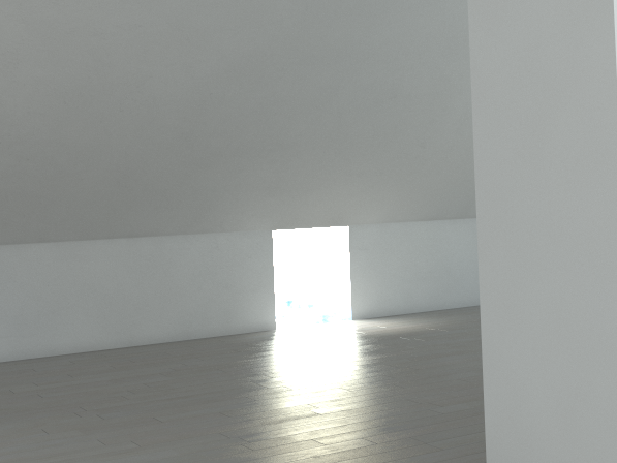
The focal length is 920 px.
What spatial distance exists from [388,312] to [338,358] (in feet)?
7.55

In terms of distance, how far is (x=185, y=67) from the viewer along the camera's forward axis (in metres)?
6.09

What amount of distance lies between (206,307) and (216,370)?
1568 mm

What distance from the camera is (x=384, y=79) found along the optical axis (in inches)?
277

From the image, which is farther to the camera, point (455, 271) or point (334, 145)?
point (455, 271)

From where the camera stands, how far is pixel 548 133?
3.43 meters

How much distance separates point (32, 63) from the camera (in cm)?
554

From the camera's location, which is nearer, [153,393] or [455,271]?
[153,393]

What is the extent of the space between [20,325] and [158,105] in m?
2.17

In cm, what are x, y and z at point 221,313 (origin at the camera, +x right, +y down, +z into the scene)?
(-77, 72, 809)

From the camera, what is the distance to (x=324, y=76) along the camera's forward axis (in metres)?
6.74

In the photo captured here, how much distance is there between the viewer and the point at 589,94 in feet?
10.7

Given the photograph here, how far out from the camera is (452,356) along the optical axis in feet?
22.4

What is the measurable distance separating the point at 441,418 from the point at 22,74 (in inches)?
127

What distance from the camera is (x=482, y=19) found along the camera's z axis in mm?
3676

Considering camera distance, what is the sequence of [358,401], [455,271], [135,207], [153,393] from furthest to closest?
[455,271] > [135,207] > [153,393] > [358,401]

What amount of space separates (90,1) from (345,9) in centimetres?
180

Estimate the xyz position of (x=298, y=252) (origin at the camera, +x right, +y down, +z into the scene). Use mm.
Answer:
(-255, 500, 21946)

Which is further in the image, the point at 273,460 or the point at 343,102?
the point at 343,102

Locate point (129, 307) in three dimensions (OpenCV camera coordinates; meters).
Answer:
(-1.49, 0.63, 7.61)

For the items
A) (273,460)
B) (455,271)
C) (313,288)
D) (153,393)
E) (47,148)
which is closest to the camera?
(273,460)

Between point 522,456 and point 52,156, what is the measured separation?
402 cm

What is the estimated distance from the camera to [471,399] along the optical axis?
5414 millimetres
